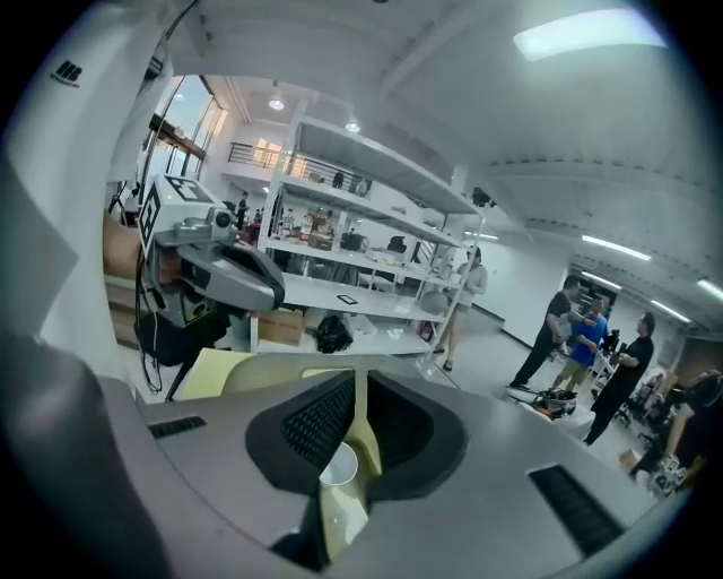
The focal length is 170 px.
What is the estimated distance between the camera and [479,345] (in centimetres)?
298.6

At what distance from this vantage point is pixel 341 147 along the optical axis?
117.4cm

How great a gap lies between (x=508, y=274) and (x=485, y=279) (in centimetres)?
395.7

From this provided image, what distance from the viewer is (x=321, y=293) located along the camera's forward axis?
1491mm

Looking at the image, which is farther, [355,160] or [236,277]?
[355,160]

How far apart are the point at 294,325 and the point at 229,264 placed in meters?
1.344

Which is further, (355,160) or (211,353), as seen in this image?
(355,160)

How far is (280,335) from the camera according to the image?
1374mm

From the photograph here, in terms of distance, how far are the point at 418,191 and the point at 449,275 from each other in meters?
1.009

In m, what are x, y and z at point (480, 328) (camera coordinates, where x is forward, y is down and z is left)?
(4.031, 1.145, -3.352)

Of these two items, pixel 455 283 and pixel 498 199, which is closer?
pixel 455 283

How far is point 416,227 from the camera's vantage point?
1471 millimetres

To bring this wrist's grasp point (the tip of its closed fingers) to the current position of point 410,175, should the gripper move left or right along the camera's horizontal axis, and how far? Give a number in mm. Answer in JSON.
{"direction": "right", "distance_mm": 483}

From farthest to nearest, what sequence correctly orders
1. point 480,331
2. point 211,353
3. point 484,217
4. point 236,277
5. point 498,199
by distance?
point 480,331
point 498,199
point 484,217
point 211,353
point 236,277

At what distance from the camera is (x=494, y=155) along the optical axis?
67.03 inches

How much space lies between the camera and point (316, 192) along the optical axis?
3.754ft

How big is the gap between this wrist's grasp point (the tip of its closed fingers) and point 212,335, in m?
1.229

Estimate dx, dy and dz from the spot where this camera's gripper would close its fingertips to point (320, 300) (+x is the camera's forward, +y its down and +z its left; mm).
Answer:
(1254, 55, 307)

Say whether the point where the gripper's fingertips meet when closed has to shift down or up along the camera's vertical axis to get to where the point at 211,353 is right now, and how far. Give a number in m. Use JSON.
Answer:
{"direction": "down", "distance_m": 0.158}

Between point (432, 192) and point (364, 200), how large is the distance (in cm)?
92.4

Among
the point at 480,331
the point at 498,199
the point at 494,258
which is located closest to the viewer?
the point at 498,199

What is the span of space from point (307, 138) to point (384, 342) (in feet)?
7.196

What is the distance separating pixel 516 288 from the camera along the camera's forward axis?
401.0cm

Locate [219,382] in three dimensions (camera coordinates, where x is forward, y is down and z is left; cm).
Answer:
(35.1, 26.2, 38.0)

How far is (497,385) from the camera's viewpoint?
1831 mm

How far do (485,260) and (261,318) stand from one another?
21.062ft

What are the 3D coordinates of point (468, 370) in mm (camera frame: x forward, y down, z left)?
(2091, 1220, -1599)
